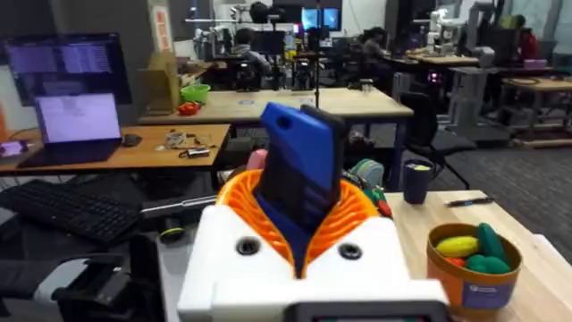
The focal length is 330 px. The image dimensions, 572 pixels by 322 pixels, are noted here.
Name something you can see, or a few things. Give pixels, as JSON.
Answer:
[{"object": "screwdriver handle", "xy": [299, 170]}]

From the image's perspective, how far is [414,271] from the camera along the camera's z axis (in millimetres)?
635
